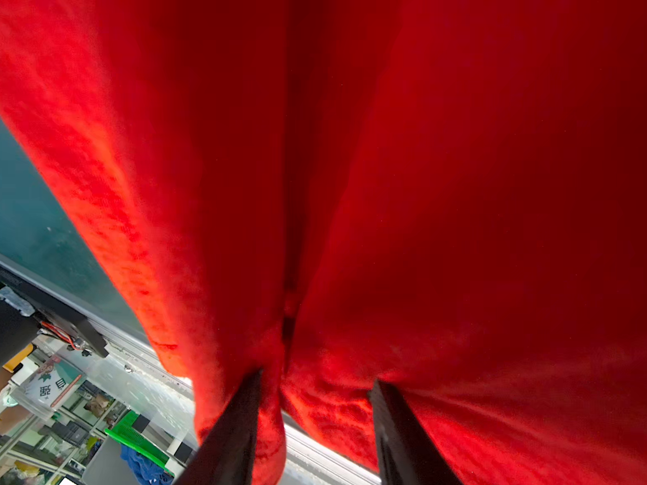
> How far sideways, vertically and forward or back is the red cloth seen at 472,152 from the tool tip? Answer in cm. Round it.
Right 3 centimetres; up 8 centimetres; back 1 centimetre.
